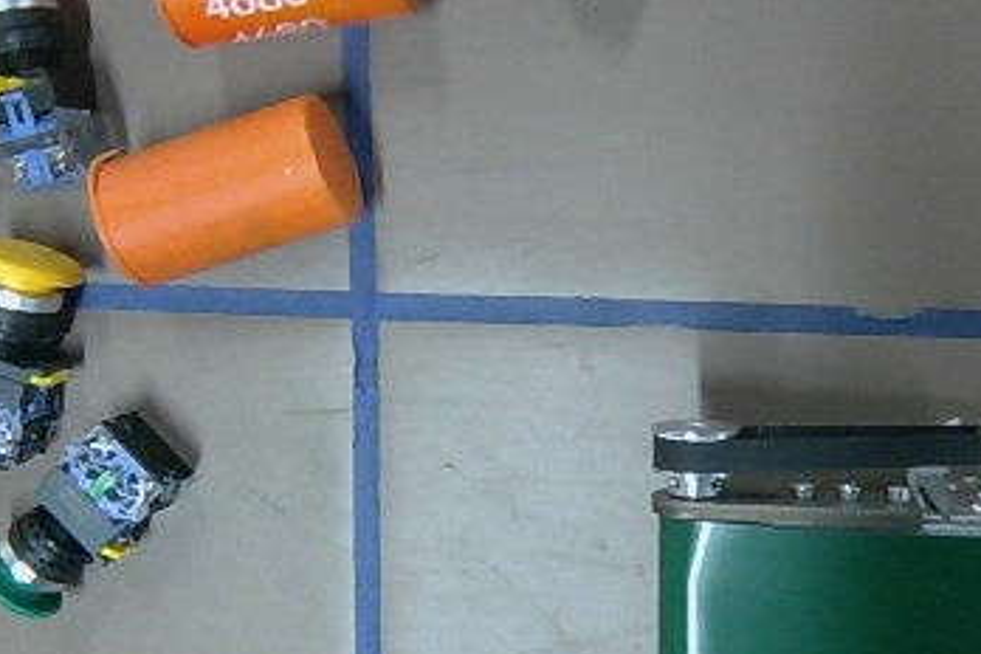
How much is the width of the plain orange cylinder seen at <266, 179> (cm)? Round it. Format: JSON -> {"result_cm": 4}
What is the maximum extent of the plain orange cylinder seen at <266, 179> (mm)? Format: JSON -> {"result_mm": 89}
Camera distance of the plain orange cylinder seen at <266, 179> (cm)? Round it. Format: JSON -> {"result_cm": 43}
